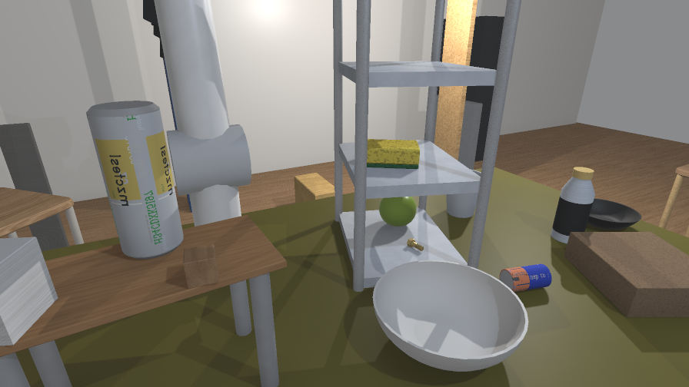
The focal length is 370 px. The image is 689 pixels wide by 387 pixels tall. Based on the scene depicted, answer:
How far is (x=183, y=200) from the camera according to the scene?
254.9cm

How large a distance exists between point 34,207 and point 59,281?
1346 millimetres

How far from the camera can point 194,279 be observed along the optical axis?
0.295 m

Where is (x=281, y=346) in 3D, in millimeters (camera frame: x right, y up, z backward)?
(-74, -180, -437)

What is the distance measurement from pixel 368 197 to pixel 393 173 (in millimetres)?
64

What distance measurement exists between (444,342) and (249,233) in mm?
259

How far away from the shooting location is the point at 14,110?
221.2cm

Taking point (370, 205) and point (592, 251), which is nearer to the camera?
point (592, 251)

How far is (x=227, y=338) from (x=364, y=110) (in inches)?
12.53

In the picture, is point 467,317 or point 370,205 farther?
point 370,205

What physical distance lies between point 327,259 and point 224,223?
0.802ft

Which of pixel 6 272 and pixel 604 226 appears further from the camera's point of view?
pixel 604 226

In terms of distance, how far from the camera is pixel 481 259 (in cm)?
61.0

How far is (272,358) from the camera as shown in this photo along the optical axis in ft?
1.209

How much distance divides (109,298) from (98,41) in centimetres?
261.0

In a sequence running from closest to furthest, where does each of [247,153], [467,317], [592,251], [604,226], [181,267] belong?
[181,267] < [467,317] < [247,153] < [592,251] < [604,226]

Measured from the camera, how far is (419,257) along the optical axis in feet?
1.918

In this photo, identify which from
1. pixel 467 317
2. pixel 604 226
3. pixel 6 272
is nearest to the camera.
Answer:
pixel 6 272

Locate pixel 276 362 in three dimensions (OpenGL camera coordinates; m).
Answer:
(-0.069, -0.171, -0.376)

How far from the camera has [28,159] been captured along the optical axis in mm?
1558

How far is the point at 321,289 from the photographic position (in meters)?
0.538

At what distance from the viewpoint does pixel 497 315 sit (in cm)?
45.7

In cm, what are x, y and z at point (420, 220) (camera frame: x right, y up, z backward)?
(14.3, -5.2, -70.4)
